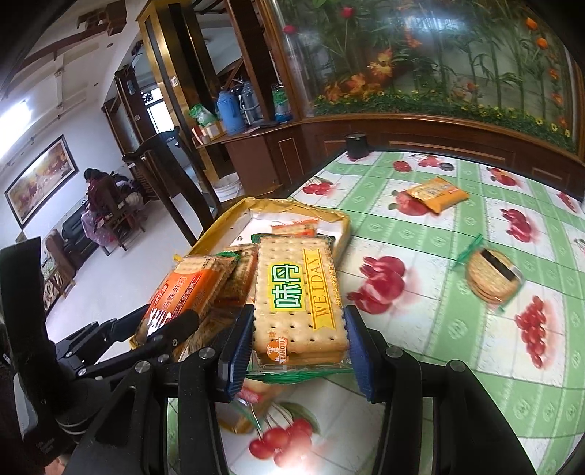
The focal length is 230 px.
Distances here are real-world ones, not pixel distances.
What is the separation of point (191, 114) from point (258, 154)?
81.8 cm

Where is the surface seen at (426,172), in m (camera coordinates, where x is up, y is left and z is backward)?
(0.171, -0.279, -0.410)

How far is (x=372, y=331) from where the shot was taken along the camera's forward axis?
93mm

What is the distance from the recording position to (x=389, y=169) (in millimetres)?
449

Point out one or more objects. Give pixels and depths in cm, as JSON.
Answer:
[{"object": "green-and-yellow WEIDAN cracker pack", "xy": [300, 292], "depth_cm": 11.9}, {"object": "green cherry-print tablecloth", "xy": [420, 234], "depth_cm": 28.7}, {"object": "small orange pack", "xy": [437, 192], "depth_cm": 31.7}, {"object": "black cup", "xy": [356, 145], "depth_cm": 51.1}, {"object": "round-cracker pack", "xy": [491, 274], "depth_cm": 18.5}]

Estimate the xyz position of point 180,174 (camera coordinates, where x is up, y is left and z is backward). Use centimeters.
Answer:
(34.4, 52.5, -86.4)

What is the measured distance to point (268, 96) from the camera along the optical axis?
49.08 inches

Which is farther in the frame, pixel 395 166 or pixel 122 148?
pixel 122 148

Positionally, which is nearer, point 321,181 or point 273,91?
point 321,181

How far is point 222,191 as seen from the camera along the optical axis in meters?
1.770

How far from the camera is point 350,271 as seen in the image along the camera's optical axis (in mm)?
275

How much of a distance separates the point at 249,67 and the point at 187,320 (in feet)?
5.212

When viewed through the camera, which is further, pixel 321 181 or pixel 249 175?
pixel 249 175

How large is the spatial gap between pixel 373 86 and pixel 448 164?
2.780 feet

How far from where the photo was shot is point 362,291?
24.8 cm

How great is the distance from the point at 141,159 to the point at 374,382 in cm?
92.7

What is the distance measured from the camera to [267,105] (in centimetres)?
126.9

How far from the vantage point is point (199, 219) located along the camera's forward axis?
0.953 metres
